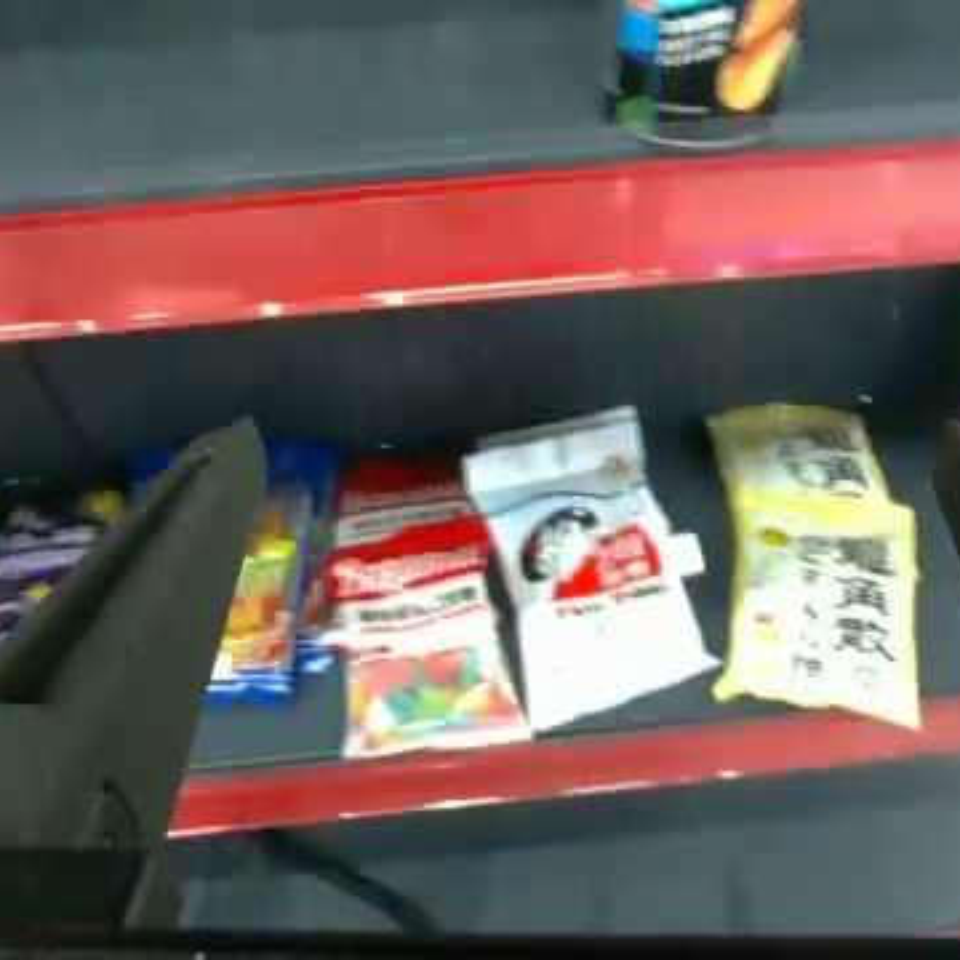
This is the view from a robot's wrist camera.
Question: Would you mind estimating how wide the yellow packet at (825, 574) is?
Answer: 12.6cm

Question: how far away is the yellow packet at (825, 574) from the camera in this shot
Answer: 65.1cm

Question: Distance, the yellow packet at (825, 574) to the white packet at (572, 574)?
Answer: 18.9cm

